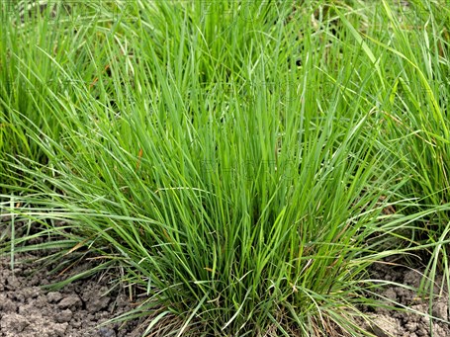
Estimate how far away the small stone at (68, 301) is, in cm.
280.9
